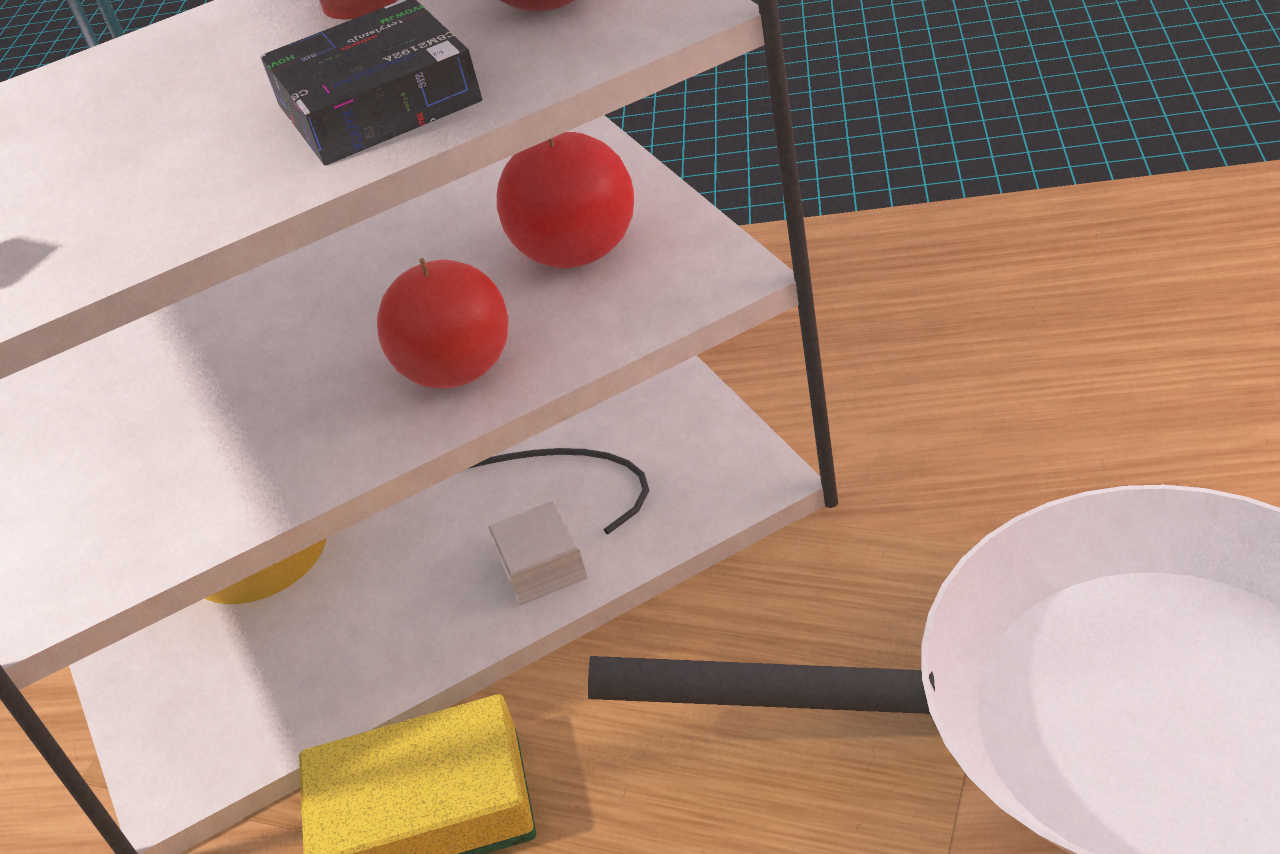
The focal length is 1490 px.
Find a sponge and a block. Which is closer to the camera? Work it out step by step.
Sponge: pixel (420, 786), depth ≈ 75.8 cm
Block: pixel (538, 552), depth ≈ 85.6 cm
Compare the depths: 75.8 < 85.6
Closer to the camera: sponge
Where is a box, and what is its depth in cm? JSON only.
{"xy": [371, 79], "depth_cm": 64.9}
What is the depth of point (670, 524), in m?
0.893
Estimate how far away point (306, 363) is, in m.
0.813
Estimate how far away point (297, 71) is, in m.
0.668
